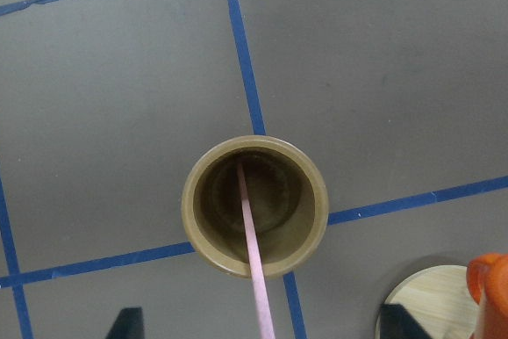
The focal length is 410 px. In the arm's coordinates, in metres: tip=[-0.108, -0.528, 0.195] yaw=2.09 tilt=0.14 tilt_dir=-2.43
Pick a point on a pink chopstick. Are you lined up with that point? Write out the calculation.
Pink chopstick: pixel (255, 284)
Where the gripper would land: (256, 289)
Offset right in the image: about 0.001 m
Offset up in the image: about 0.002 m
Image right, in the arm's axes = (cos(yaw), sin(yaw)) = (cos(2.09), sin(2.09)) = (-0.496, 0.868)
Image up, in the arm's axes = (-sin(yaw), cos(yaw)) = (-0.868, -0.496)
Move = offset right * image right + offset up * image up = 0.001 * (-0.496, 0.868) + 0.002 * (-0.868, -0.496) = (-0.002, 0.000) m
Target = tip + move = (-0.108, -0.528) + (-0.002, 0.000) = (-0.110, -0.528) m
Length of the move = sqrt((-0.002)^2 + 0.000^2) = 0.002 m
Lined up (within 0.02 m)? 0.002 < 0.02, so yes
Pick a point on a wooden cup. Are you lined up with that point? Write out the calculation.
Wooden cup: pixel (192, 213)
Where the gripper would land: (256, 289)
Offset right in the image: about -0.034 m
Offset up in the image: about 0.038 m
Image right, in the arm's axes = (cos(yaw), sin(yaw)) = (cos(2.09), sin(2.09)) = (-0.496, 0.868)
Image up, in the arm's axes = (-sin(yaw), cos(yaw)) = (-0.868, -0.496)
Move = offset right * image right + offset up * image up = -0.034 * (-0.496, 0.868) + 0.038 * (-0.868, -0.496) = (-0.016, -0.048) m
Target = tip + move = (-0.108, -0.528) + (-0.016, -0.048) = (-0.124, -0.576) m
Length of the move = sqrt((-0.016)^2 + (-0.048)^2) = 0.051 m
Lined up (within 0.02 m)? 0.051 >= 0.02, so no
